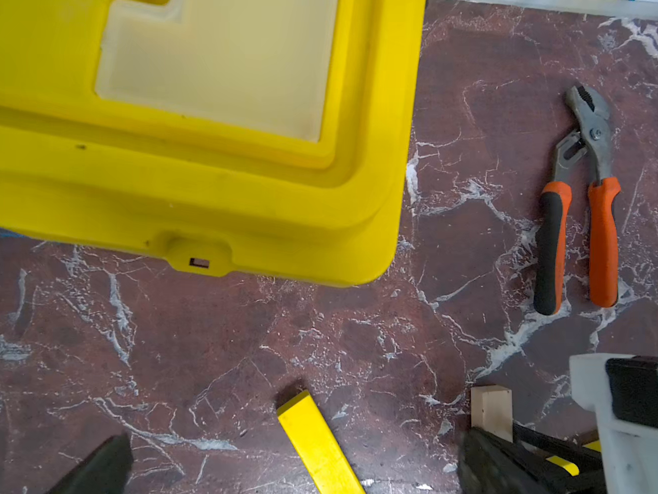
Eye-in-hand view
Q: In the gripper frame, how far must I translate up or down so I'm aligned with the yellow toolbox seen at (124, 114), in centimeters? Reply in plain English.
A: The up/down move of the end effector in its own frame that lines it up with the yellow toolbox seen at (124, 114) is 7.9 cm up.
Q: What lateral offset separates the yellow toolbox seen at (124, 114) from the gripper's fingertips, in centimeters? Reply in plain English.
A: Compared with the fingertips, the yellow toolbox seen at (124, 114) sits off to the side by 4.9 cm left.
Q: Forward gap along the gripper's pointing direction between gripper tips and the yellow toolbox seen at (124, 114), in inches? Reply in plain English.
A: The yellow toolbox seen at (124, 114) lies ahead of the gripper tips, along the gripper axis, by 1.7 in.
